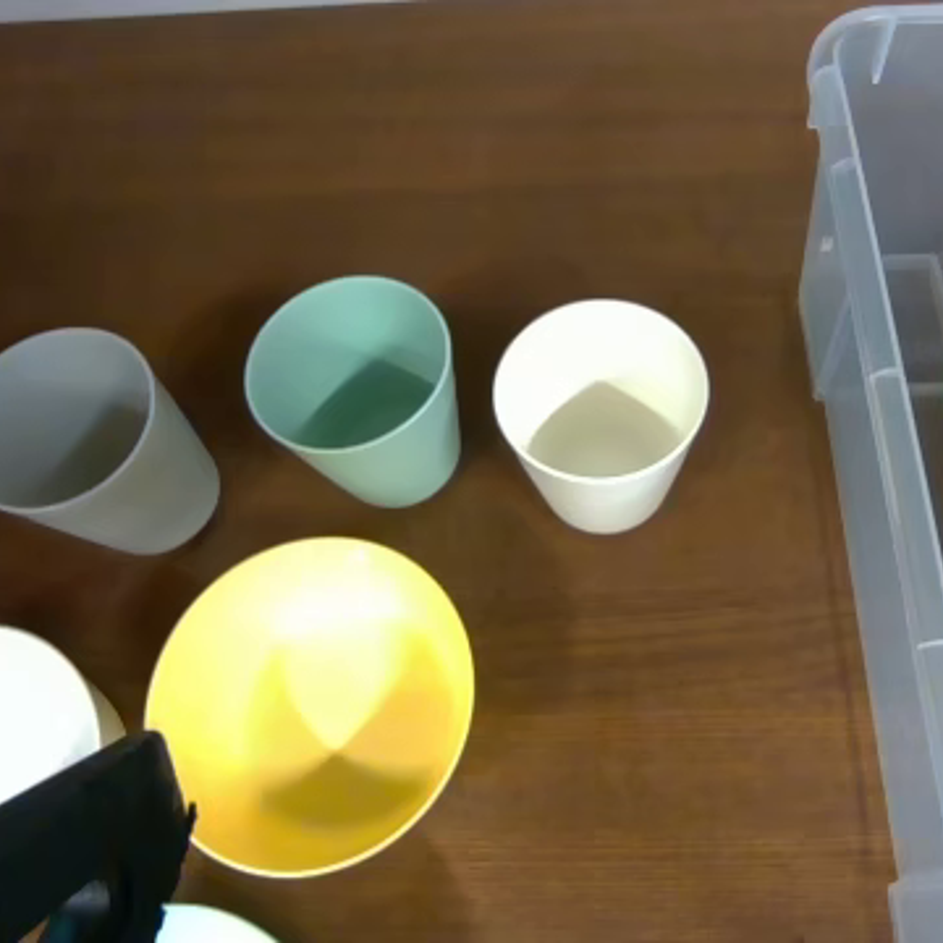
The yellow bowl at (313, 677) lies roughly 28.5 cm from the fingertips.
The grey plastic cup at (79, 457) lies roughly 34.6 cm from the fingertips.
The green plastic cup at (352, 357) lies roughly 30.2 cm from the fingertips.
